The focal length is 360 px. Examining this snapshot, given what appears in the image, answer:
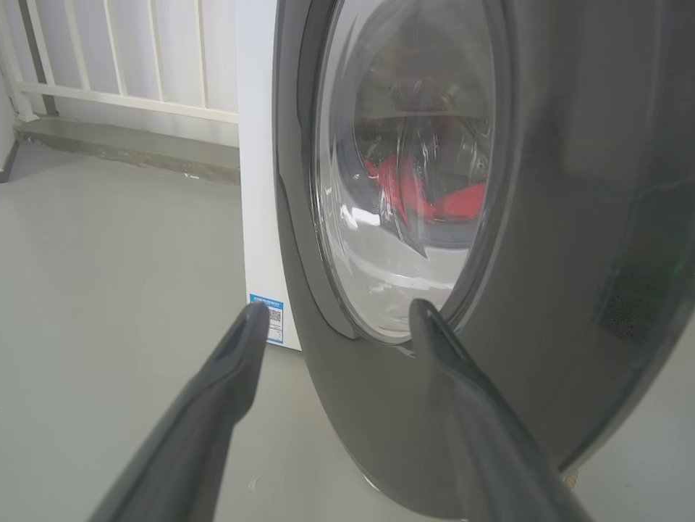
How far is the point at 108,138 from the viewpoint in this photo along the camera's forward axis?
1.182 m

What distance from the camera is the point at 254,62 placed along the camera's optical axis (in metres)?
0.434

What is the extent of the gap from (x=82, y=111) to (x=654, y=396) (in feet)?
6.368

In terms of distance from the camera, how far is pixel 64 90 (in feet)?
3.881

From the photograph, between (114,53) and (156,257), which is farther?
(114,53)

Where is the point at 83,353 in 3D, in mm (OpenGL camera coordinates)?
(-439, -153, -556)

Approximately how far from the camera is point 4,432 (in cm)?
43.3

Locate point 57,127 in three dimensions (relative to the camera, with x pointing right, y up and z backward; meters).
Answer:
(-1.039, 0.479, -1.216)

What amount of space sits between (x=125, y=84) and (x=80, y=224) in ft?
1.940

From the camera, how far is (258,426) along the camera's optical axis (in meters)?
0.522

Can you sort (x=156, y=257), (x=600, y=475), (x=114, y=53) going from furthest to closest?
(x=114, y=53), (x=156, y=257), (x=600, y=475)

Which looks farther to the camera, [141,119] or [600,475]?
[141,119]

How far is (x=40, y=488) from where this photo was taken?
0.392 metres

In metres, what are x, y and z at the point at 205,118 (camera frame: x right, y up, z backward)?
(-0.458, 0.460, -1.135)

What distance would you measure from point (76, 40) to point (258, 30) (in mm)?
1123

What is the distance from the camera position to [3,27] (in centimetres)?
107.8

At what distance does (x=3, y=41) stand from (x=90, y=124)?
0.345 metres

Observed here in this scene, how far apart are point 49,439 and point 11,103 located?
4.487 ft

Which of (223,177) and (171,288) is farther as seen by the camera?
(223,177)

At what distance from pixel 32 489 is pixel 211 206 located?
774 millimetres

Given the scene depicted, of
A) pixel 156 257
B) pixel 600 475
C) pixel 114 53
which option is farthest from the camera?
pixel 114 53

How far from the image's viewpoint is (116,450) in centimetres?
44.7

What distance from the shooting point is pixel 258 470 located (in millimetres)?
470
